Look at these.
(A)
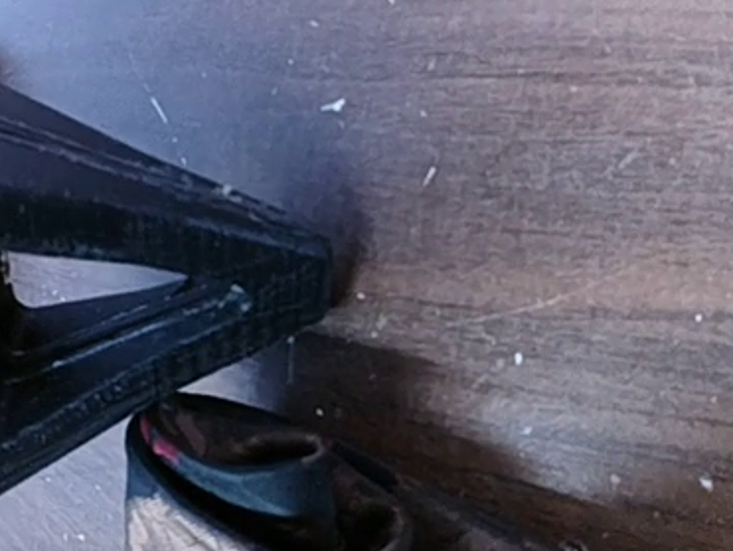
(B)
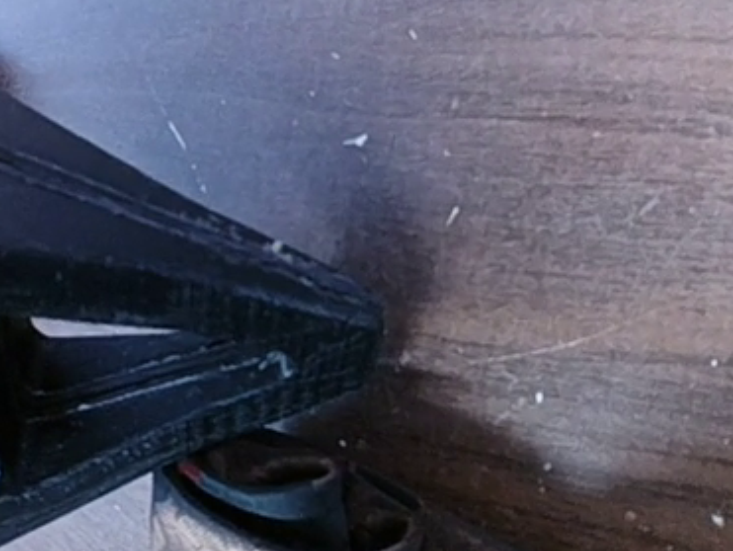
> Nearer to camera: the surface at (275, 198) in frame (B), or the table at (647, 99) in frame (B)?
The table at (647, 99) in frame (B)
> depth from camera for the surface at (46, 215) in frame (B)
75 mm
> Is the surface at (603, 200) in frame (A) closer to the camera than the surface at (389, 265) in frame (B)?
Yes
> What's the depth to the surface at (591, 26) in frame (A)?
95 mm
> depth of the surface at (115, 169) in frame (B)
92 mm
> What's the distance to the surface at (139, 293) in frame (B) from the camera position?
80 mm
